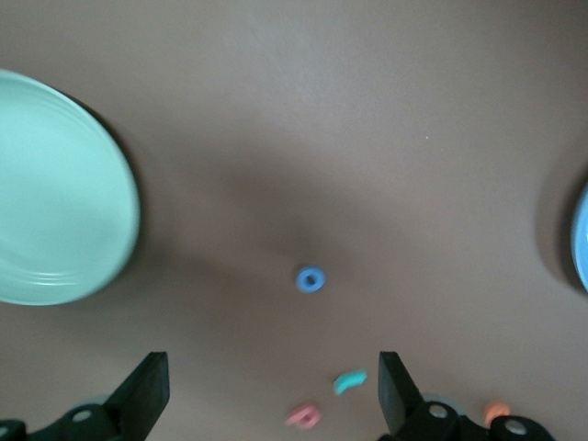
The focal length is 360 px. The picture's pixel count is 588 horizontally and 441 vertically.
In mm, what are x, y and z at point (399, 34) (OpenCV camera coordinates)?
(86, -160, 297)

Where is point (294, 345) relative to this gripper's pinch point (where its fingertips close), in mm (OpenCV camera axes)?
(8, 68, 219)

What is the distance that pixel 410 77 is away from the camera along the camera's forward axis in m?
0.31

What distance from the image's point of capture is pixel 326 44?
0.30 m

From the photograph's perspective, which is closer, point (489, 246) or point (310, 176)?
point (310, 176)

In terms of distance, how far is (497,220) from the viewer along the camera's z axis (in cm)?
34.9

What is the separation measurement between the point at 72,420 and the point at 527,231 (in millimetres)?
391

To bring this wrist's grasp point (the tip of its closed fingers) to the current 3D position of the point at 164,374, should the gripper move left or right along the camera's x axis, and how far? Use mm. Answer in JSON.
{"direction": "left", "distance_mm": 45}

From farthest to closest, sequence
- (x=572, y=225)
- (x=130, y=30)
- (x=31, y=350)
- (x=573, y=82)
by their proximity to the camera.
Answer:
(x=31, y=350) → (x=572, y=225) → (x=573, y=82) → (x=130, y=30)

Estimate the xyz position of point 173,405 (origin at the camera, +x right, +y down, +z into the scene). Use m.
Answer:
(-0.140, 0.205, 0.401)

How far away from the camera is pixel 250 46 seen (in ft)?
0.97

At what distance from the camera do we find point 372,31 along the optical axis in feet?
0.97

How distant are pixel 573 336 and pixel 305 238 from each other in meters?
0.32

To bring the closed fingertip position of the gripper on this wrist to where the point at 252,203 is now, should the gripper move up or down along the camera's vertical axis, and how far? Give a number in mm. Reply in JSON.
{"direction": "up", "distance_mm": 82}

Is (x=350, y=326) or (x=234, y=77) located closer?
(x=234, y=77)

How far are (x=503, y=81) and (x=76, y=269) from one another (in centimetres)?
42.6

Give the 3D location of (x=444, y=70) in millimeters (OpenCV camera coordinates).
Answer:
(128, -134, 306)

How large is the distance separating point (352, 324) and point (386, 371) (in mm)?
250

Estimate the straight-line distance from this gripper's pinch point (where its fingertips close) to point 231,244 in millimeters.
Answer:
195

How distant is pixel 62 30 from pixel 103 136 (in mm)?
91

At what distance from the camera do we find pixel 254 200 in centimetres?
33.5

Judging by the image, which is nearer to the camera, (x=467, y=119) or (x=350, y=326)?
(x=467, y=119)

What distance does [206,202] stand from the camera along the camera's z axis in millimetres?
333

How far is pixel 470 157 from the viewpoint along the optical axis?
12.96 inches

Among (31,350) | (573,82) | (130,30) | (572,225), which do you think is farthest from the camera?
(31,350)

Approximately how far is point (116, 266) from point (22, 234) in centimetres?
9.7

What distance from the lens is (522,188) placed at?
0.34 meters
